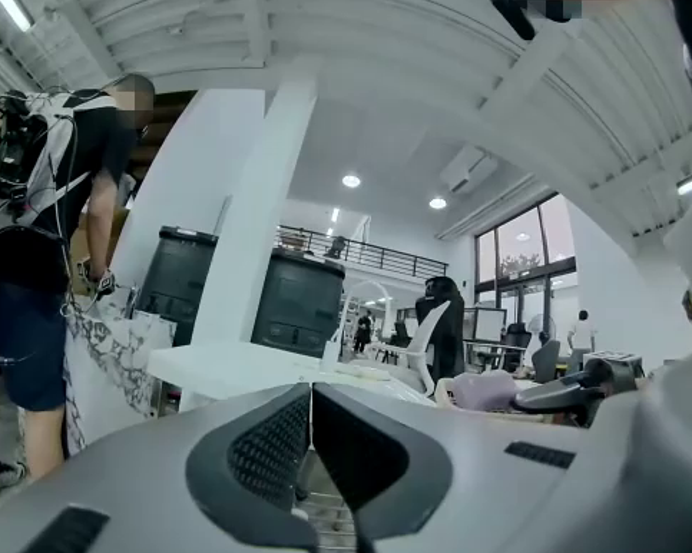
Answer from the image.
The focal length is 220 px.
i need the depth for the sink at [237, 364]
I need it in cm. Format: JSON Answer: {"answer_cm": 53.9}
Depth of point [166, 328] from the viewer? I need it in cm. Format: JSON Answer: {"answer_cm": 70.4}
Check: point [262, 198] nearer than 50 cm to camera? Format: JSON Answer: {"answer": false}
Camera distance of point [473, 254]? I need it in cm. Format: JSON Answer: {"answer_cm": 719.2}
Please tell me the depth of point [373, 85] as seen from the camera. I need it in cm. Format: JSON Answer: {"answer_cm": 138.3}
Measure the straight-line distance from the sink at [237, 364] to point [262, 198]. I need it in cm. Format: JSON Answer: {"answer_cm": 78.4}
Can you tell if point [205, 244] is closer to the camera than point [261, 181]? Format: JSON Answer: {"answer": false}
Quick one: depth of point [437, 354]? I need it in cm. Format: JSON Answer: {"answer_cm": 156.3}
